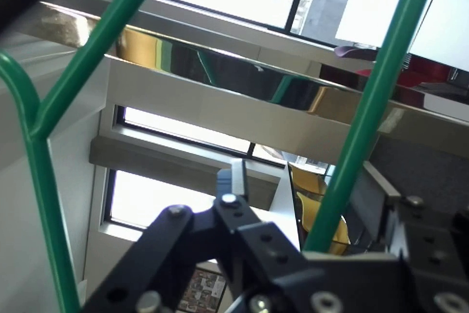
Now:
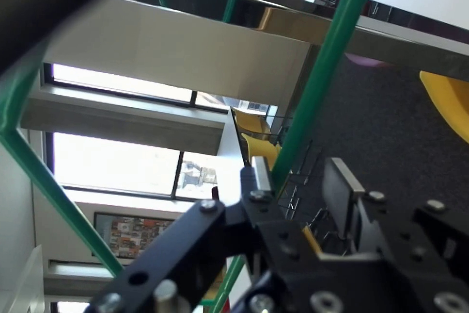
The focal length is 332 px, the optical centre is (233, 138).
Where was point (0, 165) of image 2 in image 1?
[65, 196]
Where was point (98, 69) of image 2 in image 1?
[165, 115]
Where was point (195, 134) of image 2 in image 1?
[249, 186]
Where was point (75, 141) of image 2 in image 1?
[136, 181]
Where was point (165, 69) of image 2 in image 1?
[227, 119]
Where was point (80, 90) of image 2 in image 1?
[146, 132]
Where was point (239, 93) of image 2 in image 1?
[298, 149]
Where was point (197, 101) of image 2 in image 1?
[255, 153]
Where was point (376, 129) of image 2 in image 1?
[454, 205]
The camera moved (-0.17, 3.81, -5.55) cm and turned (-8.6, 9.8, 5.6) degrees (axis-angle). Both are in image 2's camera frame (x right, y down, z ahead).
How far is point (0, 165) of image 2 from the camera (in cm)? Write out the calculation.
Same point in image 1: (65, 196)
Lens distortion: small
With the camera's turn undone = (65, 196) rotated by (8.6, -9.8, -5.6) degrees = (-5, 169)
Parallax in x = -5 - 0 = -5 px, too small to triangulate
Depth by eye ≈ 317.4 cm
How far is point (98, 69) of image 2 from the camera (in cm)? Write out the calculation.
Same point in image 1: (165, 115)
Lens distortion: small
With the camera's turn undone = (165, 115) rotated by (8.6, -9.8, -5.6) degrees = (96, 72)
Parallax in y = 72 - 69 = 3 px, too small to triangulate
Depth by eye ≈ 342.0 cm
